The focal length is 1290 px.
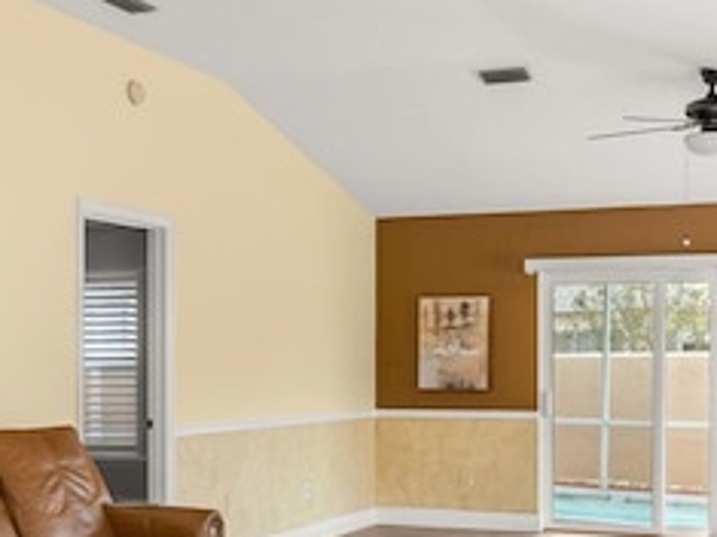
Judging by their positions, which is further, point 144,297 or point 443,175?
point 443,175

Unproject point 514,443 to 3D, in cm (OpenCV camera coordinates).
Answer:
(119, 134, 969)

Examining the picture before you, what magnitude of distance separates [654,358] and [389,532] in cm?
236

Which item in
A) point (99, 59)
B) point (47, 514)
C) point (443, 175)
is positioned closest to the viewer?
point (47, 514)

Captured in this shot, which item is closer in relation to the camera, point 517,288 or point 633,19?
point 633,19

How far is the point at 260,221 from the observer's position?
839cm

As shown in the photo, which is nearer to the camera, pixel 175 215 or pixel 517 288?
pixel 175 215

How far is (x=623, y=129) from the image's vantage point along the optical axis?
8.15 metres

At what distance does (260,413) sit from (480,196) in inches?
98.3

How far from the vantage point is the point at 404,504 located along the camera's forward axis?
32.7 ft

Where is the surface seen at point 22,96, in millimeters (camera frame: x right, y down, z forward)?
(-1592, -812, 6292)

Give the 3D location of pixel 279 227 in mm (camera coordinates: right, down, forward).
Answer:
(-522, -267, 8648)

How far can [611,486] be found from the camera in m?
9.47

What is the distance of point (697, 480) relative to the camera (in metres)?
9.20

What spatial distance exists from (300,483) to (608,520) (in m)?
2.42

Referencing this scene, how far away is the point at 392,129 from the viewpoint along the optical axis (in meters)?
8.49

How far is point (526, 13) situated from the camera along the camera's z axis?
6.08m

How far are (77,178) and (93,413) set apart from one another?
1556 millimetres

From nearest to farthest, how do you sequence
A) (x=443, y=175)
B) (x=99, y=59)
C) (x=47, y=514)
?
(x=47, y=514) → (x=99, y=59) → (x=443, y=175)

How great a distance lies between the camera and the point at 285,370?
28.5 ft

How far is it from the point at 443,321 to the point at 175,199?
3.19 meters

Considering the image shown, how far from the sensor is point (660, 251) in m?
9.38

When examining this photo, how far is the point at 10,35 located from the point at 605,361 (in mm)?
5085
